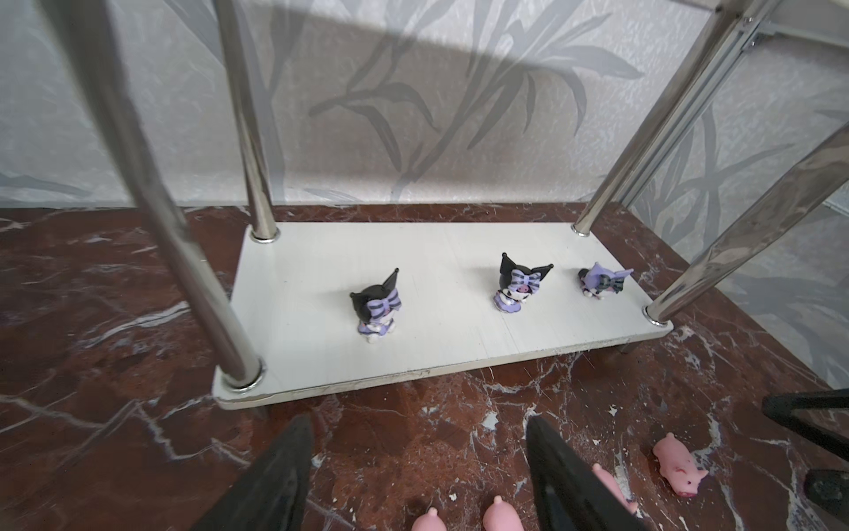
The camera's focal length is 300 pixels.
For the pink pig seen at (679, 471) to come early in a sideways sweep across the picture, which side should the sweep start on, left or right?
right
Is it false that the pink pig sits right of the photo's centre?
no
If the pale purple horned plastic figurine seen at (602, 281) drifted to the left in the image, would it gain clearance from the lilac bow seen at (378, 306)?
no
With a gradient filter shading the upper part of the frame, which of the pink pig or the lilac bow receives heavier shading?
the lilac bow
In pixel coordinates where y counts downward from the top row, which of the pink pig or the pale purple horned plastic figurine has the larger y value?
the pink pig
Which way should the gripper move sideways to bump into the pale purple horned plastic figurine, left or right, from the camera's view?
right
